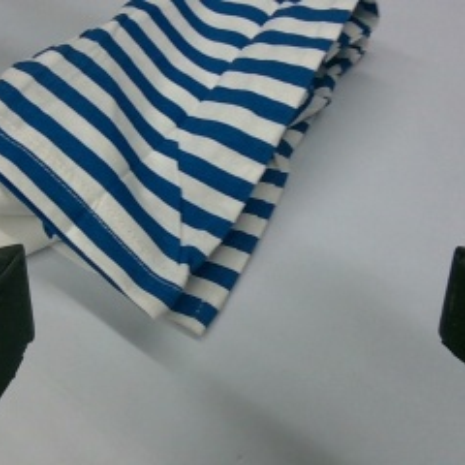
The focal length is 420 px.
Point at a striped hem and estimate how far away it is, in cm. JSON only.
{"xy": [175, 165], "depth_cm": 19.0}
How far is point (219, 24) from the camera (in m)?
0.228
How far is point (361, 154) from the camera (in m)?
0.207
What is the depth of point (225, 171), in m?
0.182
